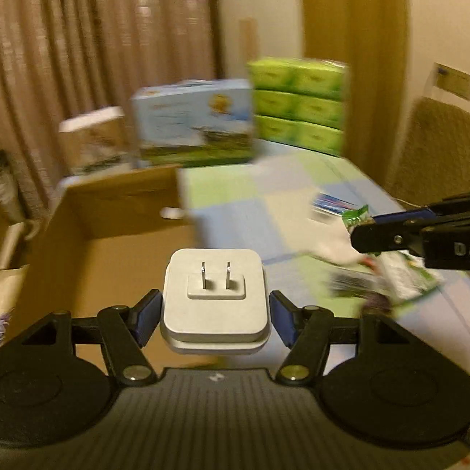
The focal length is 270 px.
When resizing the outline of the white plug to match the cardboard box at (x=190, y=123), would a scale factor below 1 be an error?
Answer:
yes
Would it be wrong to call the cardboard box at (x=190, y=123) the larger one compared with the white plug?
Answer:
no
